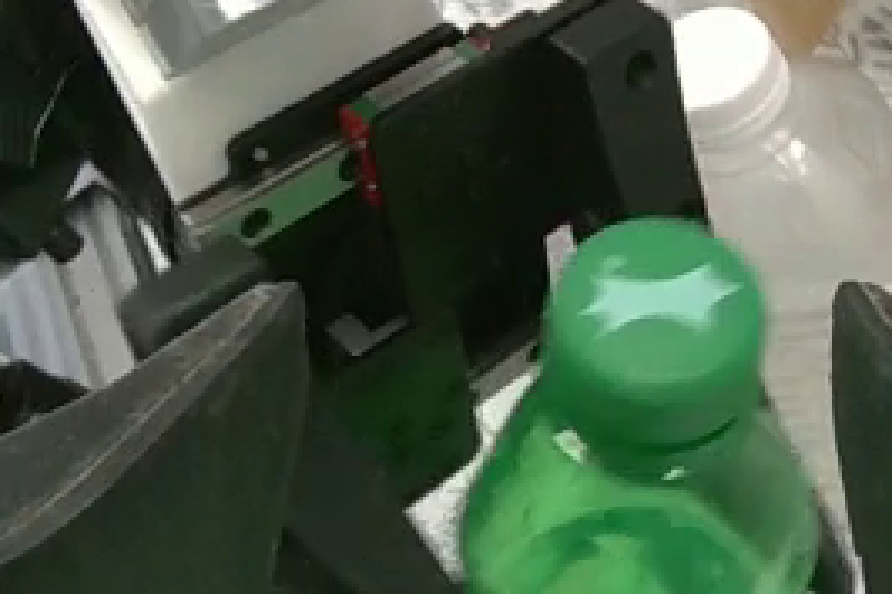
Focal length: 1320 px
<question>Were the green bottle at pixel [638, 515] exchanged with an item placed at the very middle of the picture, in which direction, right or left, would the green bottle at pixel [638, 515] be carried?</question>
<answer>left</answer>
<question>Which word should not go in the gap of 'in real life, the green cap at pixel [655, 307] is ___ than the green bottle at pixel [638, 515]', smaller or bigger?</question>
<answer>bigger</answer>
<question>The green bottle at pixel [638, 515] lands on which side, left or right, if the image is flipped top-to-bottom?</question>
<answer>right</answer>
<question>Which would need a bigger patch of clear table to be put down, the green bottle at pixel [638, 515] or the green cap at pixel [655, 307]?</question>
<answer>the green bottle</answer>
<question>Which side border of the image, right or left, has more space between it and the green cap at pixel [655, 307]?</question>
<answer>left</answer>
